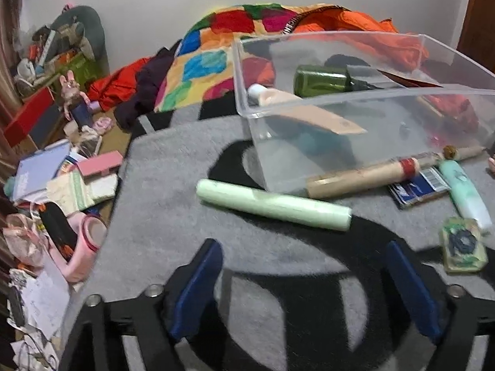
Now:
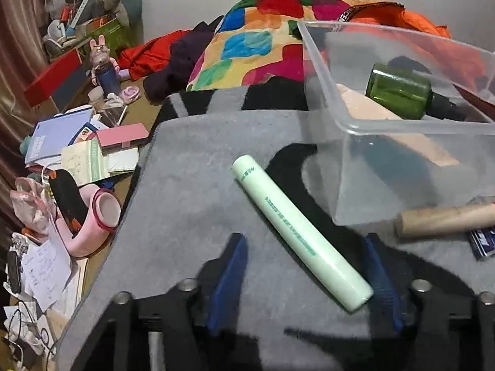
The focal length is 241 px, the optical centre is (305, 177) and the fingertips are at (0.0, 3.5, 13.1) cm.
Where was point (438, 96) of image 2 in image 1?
[356, 82]
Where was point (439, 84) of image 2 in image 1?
[370, 73]
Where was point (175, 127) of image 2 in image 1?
[145, 141]
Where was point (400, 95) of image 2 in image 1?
[324, 89]
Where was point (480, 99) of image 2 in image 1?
[404, 78]
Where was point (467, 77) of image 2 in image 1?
[408, 63]
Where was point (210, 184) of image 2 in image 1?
[175, 178]
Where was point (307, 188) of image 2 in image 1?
[246, 171]
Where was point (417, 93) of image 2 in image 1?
[338, 83]
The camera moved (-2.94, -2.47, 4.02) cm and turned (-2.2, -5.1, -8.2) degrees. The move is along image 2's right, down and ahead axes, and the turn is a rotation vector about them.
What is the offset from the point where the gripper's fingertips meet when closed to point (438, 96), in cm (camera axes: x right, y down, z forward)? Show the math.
Same point in image 1: (356, 82)
Lens distortion: too large to triangulate
Estimated depth ~ 17.8 cm
Right of the camera ~ 11.5 cm
Down from the camera ~ -7.1 cm
Offset = (right, down, depth) - fingertips = (11.5, -7.1, 17.8) - (0.0, 3.5, 13.1) = (11.5, -10.6, 4.7) cm
Between the fingers? no
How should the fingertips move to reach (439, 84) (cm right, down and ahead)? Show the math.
Same point in image 1: (370, 73)
Lens distortion: too large to triangulate
Estimated depth ~ 23.1 cm
Right of the camera ~ 15.4 cm
Down from the camera ~ -10.7 cm
Offset = (right, down, depth) - fingertips = (15.4, -10.7, 23.1) - (0.0, 3.5, 13.1) = (15.4, -14.2, 10.0) cm
Between the fingers? no
